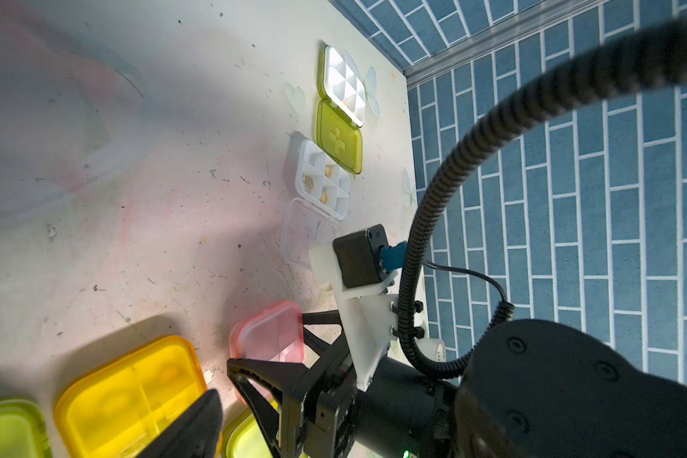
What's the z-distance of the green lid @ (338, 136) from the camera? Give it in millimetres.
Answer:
354 mm.
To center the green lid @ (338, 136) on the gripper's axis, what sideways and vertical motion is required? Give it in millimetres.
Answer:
Left 1 mm; up 54 mm.
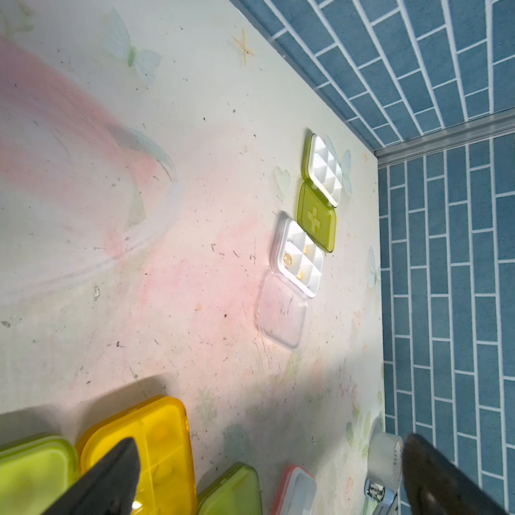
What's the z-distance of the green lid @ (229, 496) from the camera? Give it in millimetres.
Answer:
254 mm.
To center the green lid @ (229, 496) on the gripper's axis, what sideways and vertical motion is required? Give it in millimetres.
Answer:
Left 35 mm; down 189 mm.
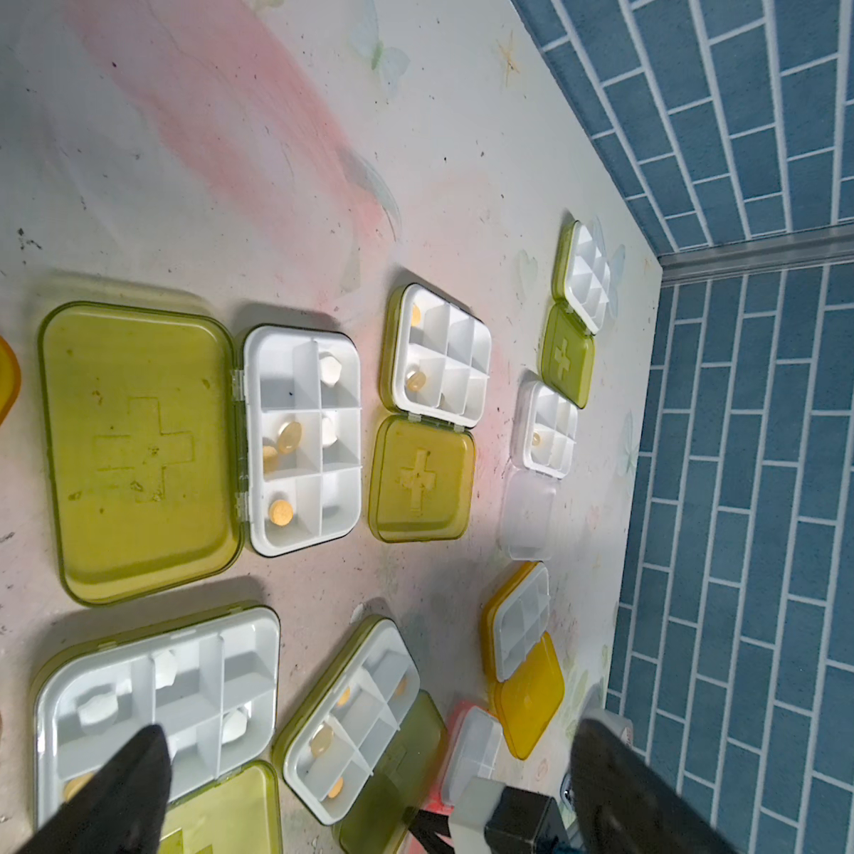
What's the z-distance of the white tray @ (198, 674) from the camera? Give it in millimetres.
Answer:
200 mm.
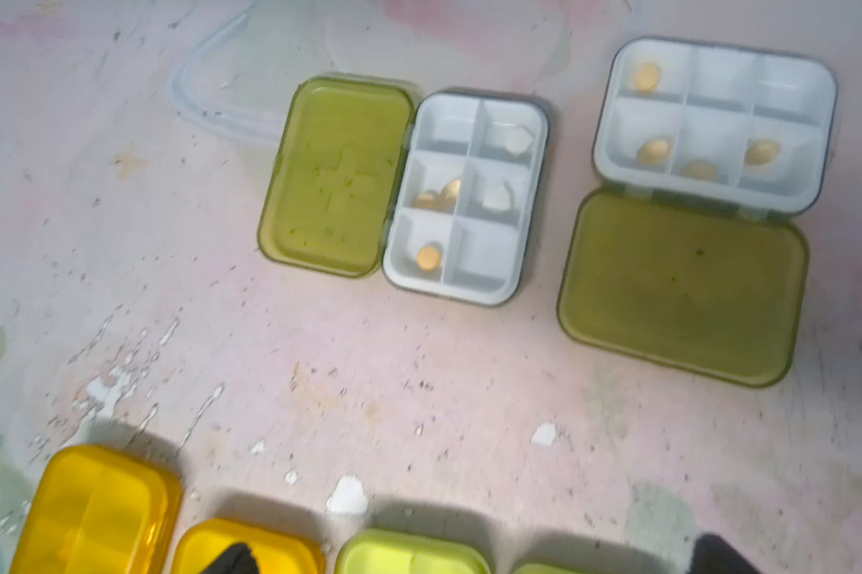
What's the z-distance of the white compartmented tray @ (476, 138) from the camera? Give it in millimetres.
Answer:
244 mm.
